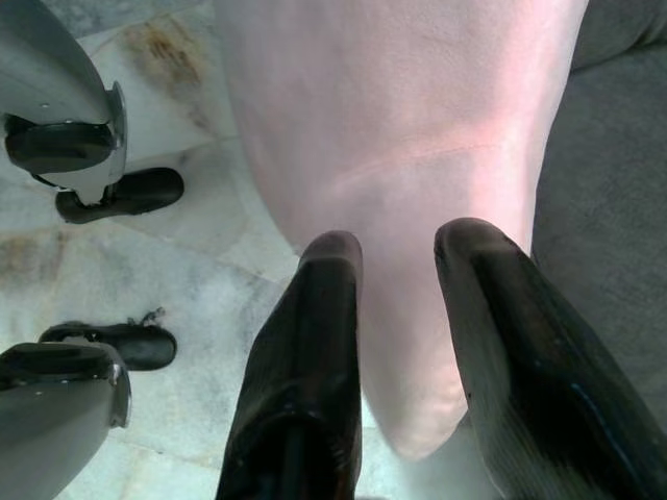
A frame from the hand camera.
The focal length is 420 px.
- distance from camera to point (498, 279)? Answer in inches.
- About 2.7 inches.
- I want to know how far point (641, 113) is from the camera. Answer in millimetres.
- Point (641, 113) sits about 389 millimetres away.
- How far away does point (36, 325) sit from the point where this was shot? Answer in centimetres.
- The camera is 63.0 centimetres from point (36, 325).
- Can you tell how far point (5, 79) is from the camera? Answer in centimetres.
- Roughly 29.1 centimetres.
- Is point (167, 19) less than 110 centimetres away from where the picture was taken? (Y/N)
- Y.
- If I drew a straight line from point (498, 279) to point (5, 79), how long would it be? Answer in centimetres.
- Roughly 35.8 centimetres.
